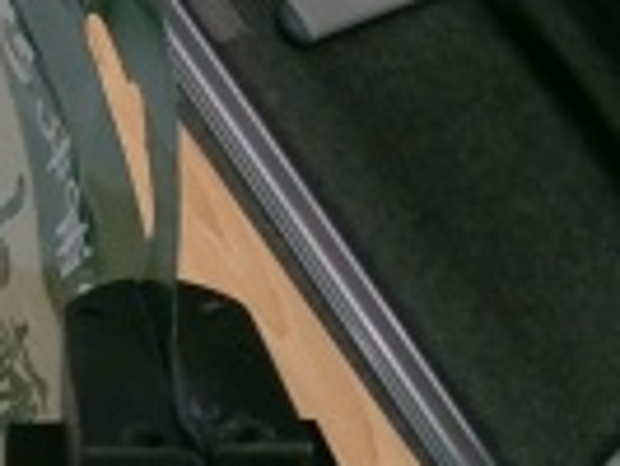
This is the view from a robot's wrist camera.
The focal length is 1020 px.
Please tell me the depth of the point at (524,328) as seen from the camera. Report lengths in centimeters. 153.8 cm
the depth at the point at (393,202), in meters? 1.493 m
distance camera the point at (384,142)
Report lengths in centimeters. 153.1 cm
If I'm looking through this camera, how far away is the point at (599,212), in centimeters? 174.0 cm
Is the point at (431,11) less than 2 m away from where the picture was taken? Yes
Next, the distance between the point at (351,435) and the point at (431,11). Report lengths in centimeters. 135.8 cm
